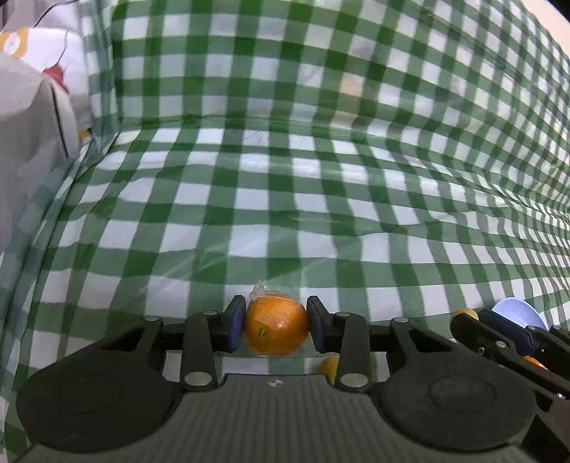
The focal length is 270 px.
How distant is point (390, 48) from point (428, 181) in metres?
0.198

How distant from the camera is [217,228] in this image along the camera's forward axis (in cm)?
23.0

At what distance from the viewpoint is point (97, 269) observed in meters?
0.182

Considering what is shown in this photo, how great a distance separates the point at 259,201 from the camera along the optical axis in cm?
26.6

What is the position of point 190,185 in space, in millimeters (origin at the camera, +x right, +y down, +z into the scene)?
(-90, -54, 261)

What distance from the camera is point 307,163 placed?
0.310 m

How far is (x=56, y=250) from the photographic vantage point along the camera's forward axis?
0.184 metres

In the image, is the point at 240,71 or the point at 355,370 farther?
the point at 240,71

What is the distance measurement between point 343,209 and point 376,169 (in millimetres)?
95

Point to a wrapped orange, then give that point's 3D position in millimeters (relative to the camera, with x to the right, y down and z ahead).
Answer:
[276, 328], at (-1, 43, 120)

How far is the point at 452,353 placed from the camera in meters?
0.062

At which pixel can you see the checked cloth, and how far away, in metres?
[285, 213], 0.258 metres

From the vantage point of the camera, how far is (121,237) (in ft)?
0.677

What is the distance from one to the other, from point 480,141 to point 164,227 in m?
0.524

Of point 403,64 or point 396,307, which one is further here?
point 403,64

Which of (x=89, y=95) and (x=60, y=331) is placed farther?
(x=89, y=95)

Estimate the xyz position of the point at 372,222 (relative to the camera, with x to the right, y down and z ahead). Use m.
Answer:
(0.101, -0.016, 0.272)

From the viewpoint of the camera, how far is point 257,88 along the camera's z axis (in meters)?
0.310

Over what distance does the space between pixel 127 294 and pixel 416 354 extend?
0.193m
